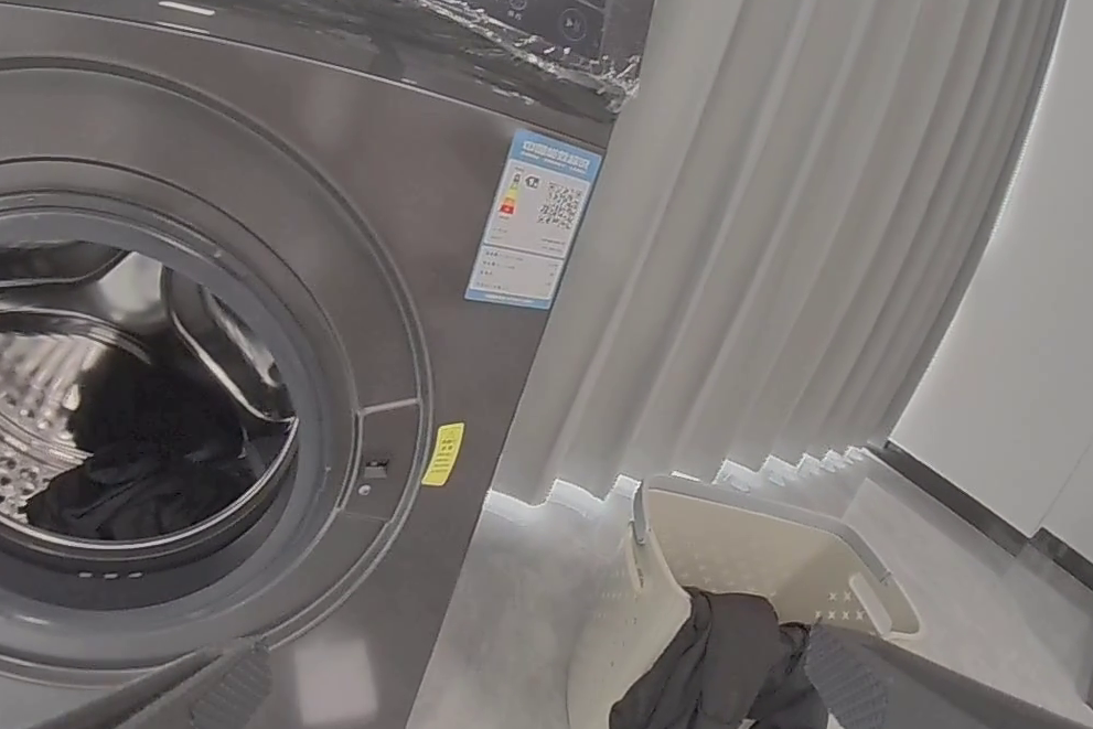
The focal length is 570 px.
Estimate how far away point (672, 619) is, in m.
0.543
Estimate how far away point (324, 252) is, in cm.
31.1
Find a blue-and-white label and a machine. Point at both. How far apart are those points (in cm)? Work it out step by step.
Blue-and-white label: pixel (545, 188), depth ≈ 34.8 cm
Machine: pixel (126, 146), depth ≈ 23.9 cm
Offset in the image plane ≈ 21.0 cm
Depth offset = 34.8 - 23.9 = 10.9 cm
Distance = √(offset in the image plane² + depth offset²) = √(21.0² + 10.9²) = 23.7 cm
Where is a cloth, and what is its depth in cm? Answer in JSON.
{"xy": [729, 669], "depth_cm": 49.9}
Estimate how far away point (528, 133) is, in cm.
32.5
